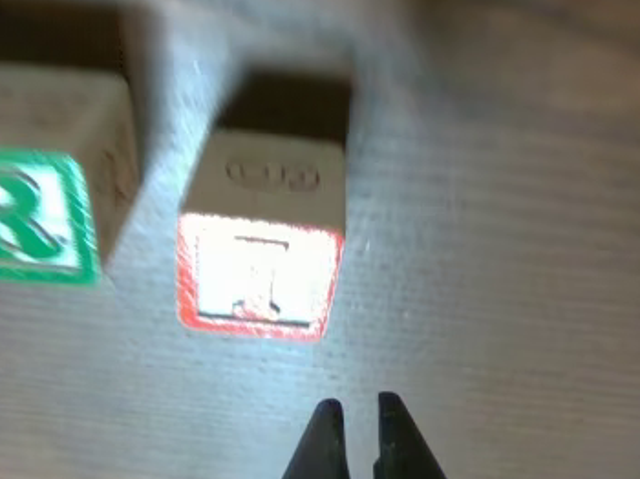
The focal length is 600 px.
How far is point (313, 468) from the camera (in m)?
0.070
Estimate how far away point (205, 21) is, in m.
0.112
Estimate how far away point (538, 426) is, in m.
0.195
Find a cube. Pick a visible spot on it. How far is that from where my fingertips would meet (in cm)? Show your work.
Where the fingertips would meet: pixel (342, 443), depth ≈ 9.5 cm
Cube: pixel (262, 218), depth ≈ 10.2 cm
Ahead = object depth − fingertip depth = 10.2 − 9.5 = 0.7 cm
Right of the fingertips ≈ -1.4 cm
Down from the fingertips ≈ -3.6 cm
Total distance = √(ahead² + right² + down²) = √(0.7² + (-1.4)² + (-3.6)²) = 3.9 cm
